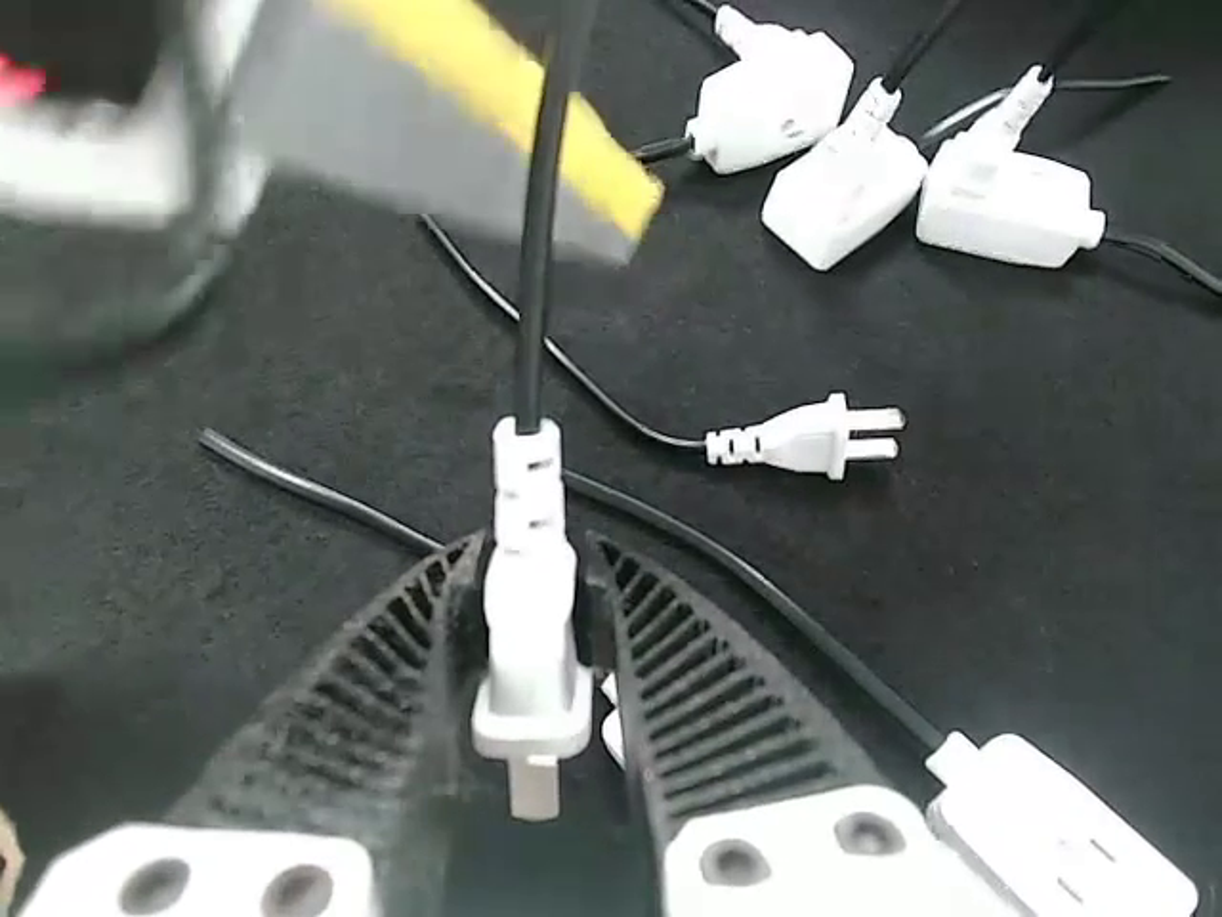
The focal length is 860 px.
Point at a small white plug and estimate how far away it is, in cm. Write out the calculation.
Location: (808, 440)
Edge pixels: (799, 471), (808, 403)
Apparent size = sqrt((808 - 799)^2 + (471 - 403)^2) = 69 px
True size ≈ 1.9 cm
Distance = focal length * true size / apparent size = 860 * 1.9 / 69 = 23.7 cm
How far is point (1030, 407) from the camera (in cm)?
26.2
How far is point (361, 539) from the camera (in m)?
0.233
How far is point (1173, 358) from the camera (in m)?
0.273
